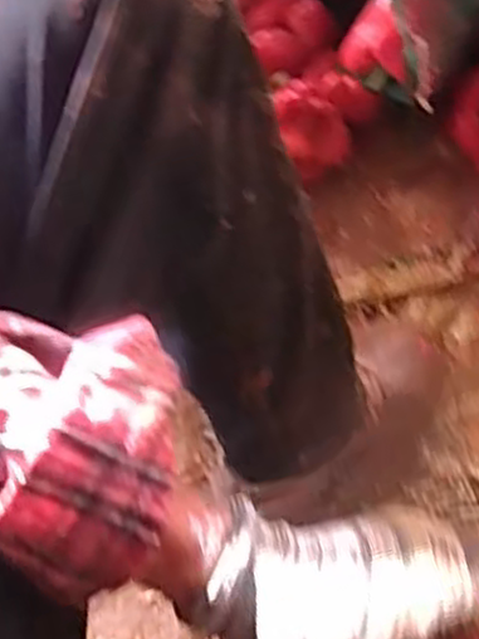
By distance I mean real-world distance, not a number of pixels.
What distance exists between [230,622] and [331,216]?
2.023 ft

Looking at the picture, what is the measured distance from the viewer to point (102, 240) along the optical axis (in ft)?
1.313

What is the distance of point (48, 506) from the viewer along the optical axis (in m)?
0.325

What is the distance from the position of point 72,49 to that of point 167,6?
0.046 m

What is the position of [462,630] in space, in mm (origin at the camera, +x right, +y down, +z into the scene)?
(84, 116, 328)

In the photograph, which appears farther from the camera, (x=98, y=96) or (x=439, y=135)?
(x=439, y=135)

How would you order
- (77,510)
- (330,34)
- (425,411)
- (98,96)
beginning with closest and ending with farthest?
(77,510)
(98,96)
(425,411)
(330,34)

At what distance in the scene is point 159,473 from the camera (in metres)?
0.343

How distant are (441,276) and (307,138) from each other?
193 millimetres

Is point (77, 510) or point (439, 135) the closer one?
point (77, 510)

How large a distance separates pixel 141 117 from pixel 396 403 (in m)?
0.472

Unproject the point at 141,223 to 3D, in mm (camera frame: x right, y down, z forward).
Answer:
(-46, -46, 412)

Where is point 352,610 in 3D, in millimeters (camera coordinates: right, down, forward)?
(43, 110, 335)

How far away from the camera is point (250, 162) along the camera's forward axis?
48.3 centimetres

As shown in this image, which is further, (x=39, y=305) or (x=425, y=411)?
(x=425, y=411)

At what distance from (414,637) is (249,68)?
291 millimetres

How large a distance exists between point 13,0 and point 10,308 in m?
0.137

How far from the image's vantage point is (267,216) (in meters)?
0.518

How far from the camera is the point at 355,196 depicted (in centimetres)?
91.3

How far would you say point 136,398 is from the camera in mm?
343

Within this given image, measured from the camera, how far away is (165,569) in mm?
343

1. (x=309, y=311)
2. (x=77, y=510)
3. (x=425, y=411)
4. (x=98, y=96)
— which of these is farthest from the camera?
(x=425, y=411)

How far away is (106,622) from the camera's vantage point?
2.531 ft
